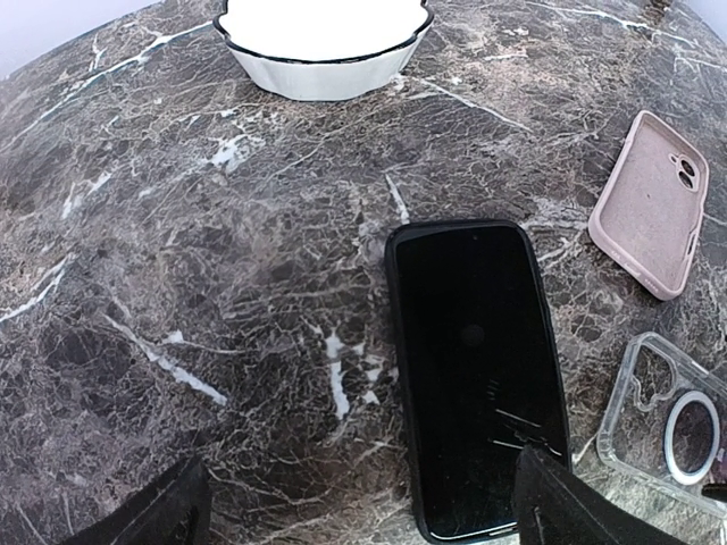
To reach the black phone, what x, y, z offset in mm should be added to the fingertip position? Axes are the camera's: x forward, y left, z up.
[69, -53, 7]
